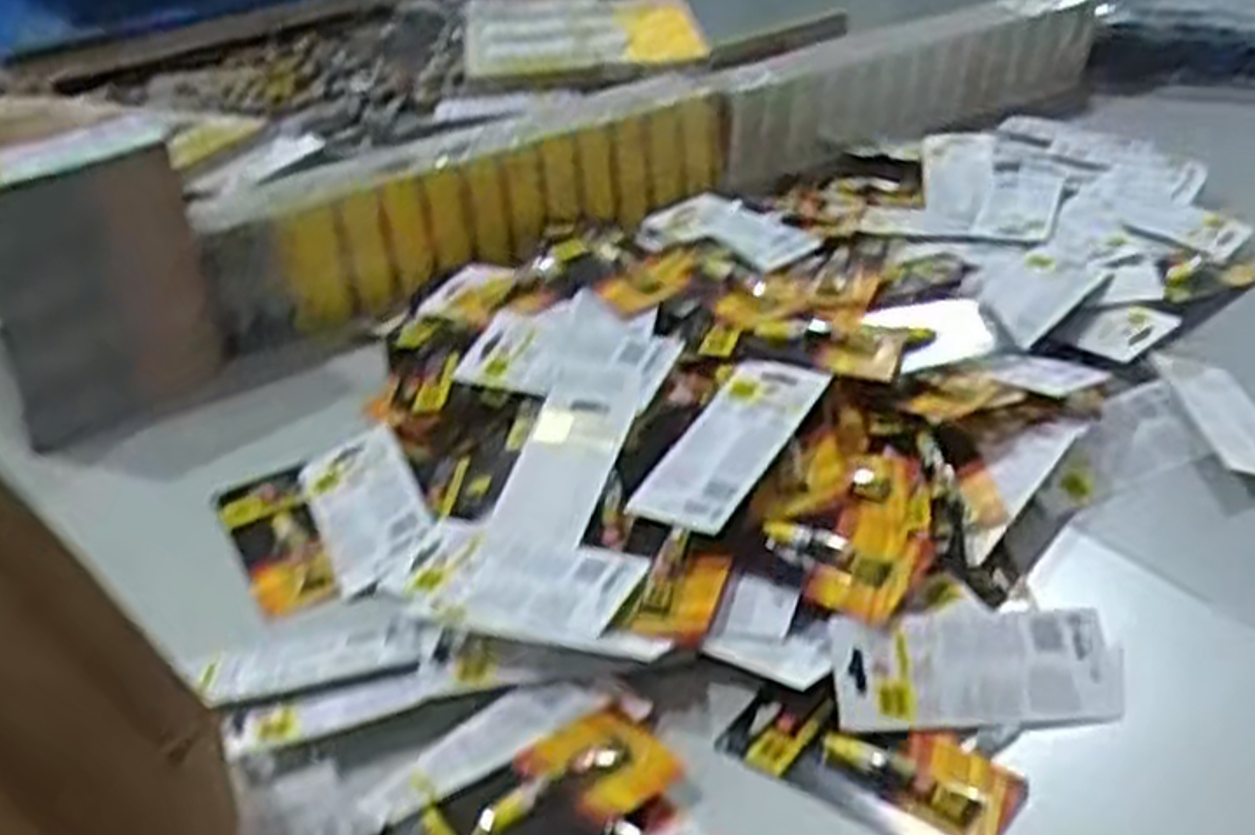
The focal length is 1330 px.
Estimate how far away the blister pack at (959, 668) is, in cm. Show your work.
Edge pixels: (833, 672), (1124, 668)
Physical span ≈ 16.5 cm
Span in the image = √((1124 − 833)² + (672 − 668)²) = 291 px
Depth = focal length × physical span / span in the image = 1330 × 16.5 / 291 = 75.4 cm
